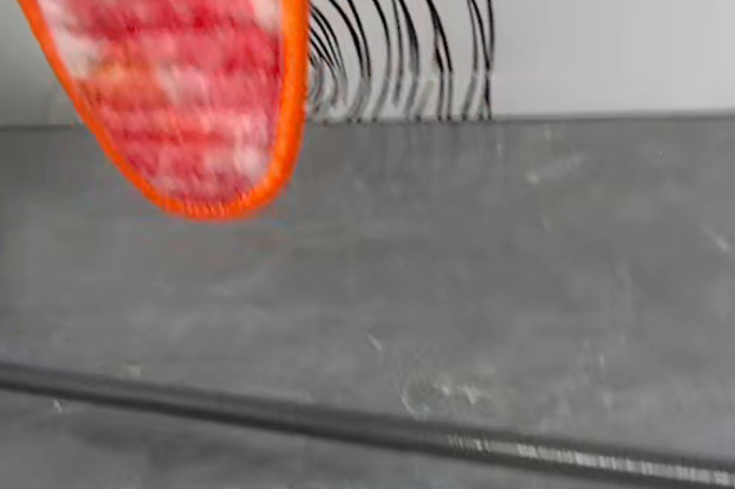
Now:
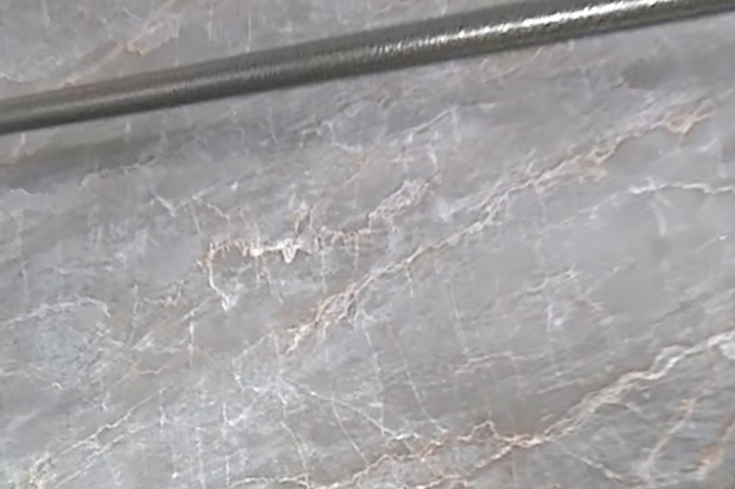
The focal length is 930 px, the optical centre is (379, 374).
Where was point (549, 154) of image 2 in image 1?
[696, 380]
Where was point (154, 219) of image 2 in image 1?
[364, 350]
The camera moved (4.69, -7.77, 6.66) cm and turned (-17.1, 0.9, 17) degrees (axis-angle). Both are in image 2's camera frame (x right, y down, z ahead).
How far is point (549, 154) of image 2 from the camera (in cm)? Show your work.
Same point in image 1: (696, 380)
Lens distortion: small, but non-square pixels can throw off triangulation
Estimated depth ≈ 28.0 cm
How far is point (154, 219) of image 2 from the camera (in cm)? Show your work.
Same point in image 1: (364, 350)
Lens distortion: small, but non-square pixels can throw off triangulation
Estimated depth ≈ 34.0 cm
